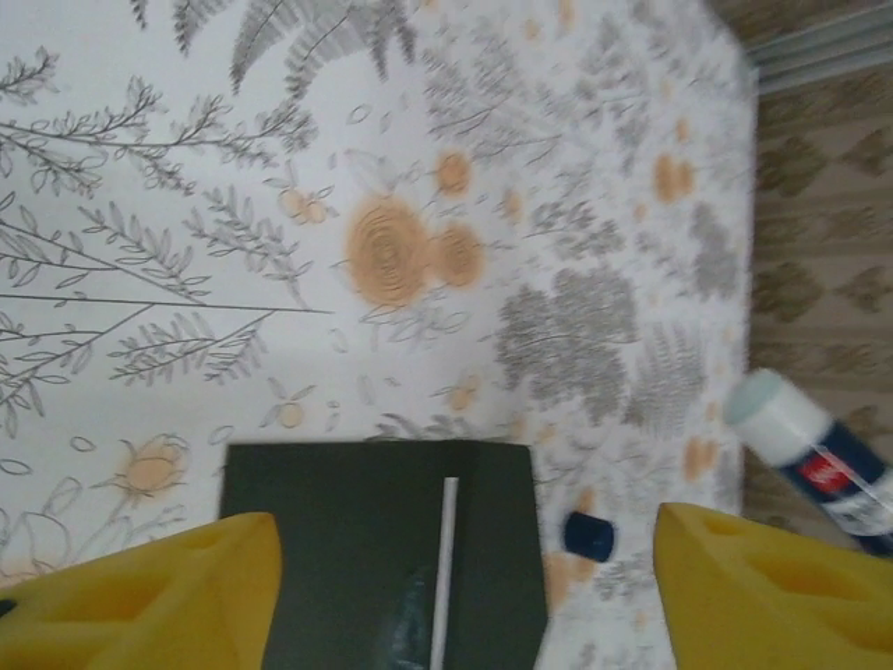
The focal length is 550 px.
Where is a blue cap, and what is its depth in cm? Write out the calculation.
Pixel: (588, 533)
Opposite edges: (564, 528), (613, 545)
Size in the image = √((613 − 564)² + (545 − 528)²) = 52 px
True size ≈ 2.9 cm
Distance = focal length × true size / size in the image = 550 × 2.9 / 52 = 30.7 cm
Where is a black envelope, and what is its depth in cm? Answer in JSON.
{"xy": [357, 508], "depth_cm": 22.0}
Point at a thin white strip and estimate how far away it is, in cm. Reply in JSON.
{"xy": [451, 485], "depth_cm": 25.7}
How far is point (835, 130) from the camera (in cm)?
57.9
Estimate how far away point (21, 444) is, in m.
0.144
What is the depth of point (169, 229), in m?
0.168
